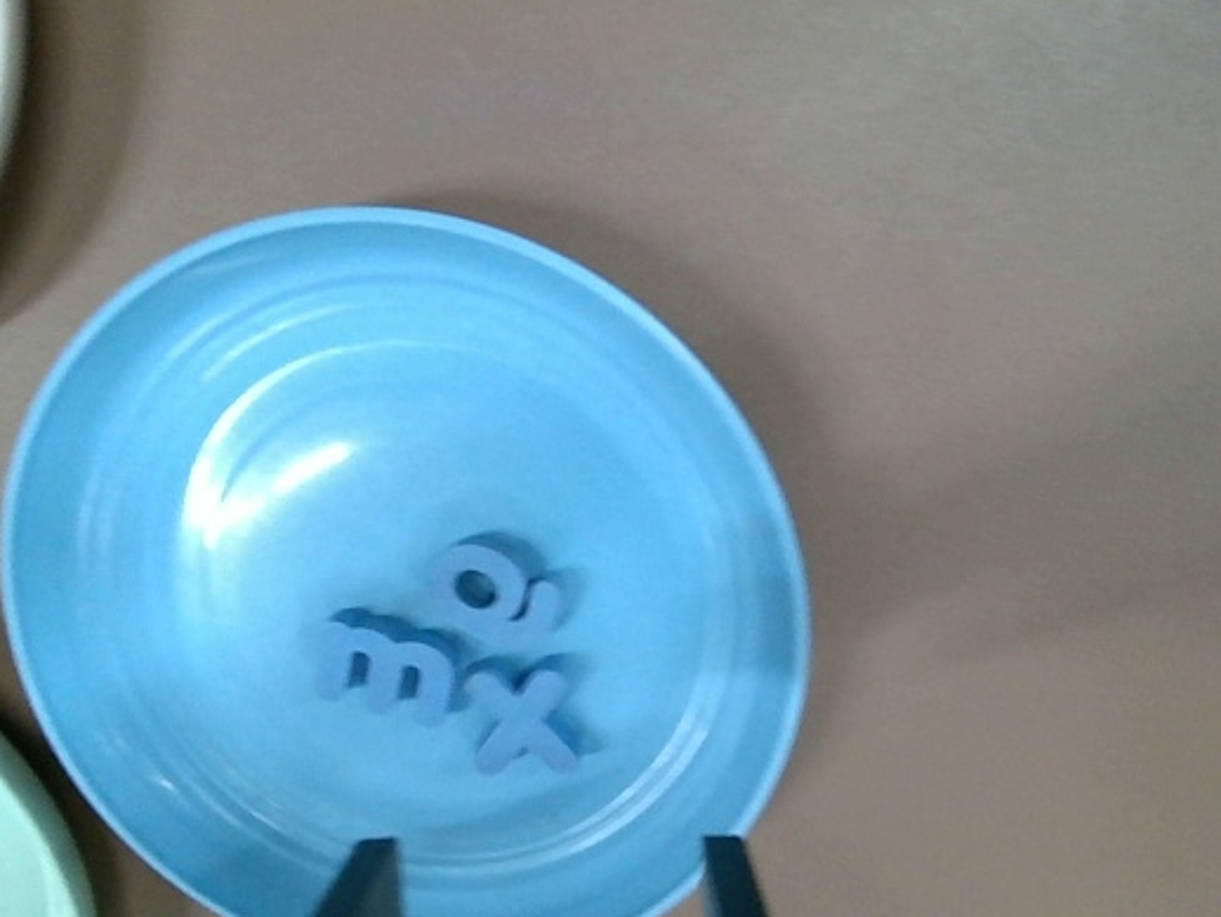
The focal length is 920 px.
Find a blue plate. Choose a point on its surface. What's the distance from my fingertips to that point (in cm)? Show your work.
Where the fingertips would meet: at (551, 875), depth ≈ 16.4 cm
Blue plate: at (399, 541), depth ≈ 22.7 cm
Ahead = object depth - fingertip depth = 22.7 - 16.4 = 6.3 cm
Right of the fingertips ≈ -4.2 cm
Down from the fingertips ≈ -6.0 cm
Straight-line distance = √(ahead² + right² + down²) = √(6.3² + (-4.2)² + (-6.0)²) = 9.7 cm
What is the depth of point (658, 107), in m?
0.198
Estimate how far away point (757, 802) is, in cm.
22.0
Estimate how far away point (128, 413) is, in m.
0.215
